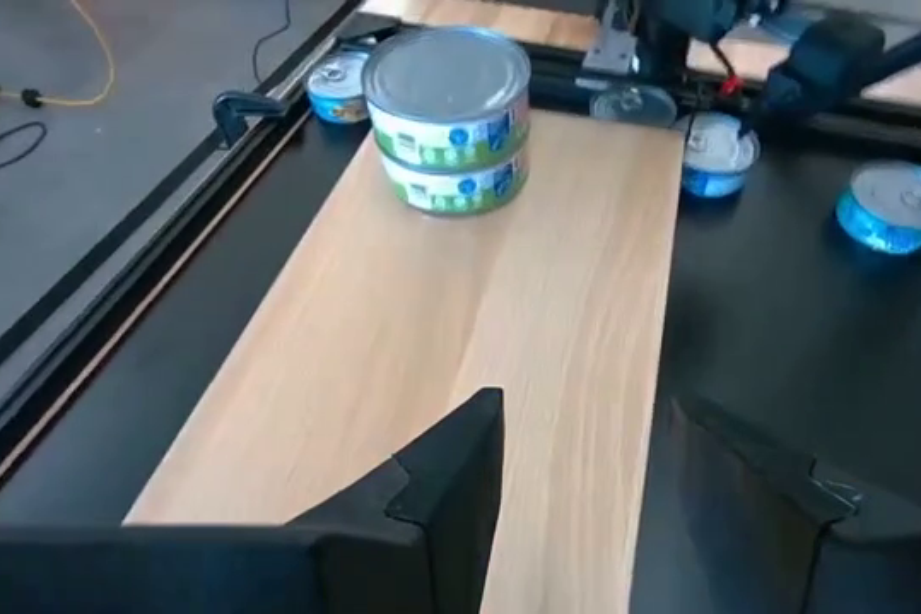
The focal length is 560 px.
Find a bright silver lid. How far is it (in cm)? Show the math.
Position in the image: (446, 74)
Opposite edges: (364, 75), (528, 75)
Size in pixels = 528 - 364 = 164 px
Physical size ≈ 8.2 cm
Depth = focal length × physical size / size in pixels = 560 × 8.2 / 164 = 28.0 cm
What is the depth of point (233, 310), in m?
0.448
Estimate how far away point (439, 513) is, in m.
0.060
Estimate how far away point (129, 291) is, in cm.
44.3
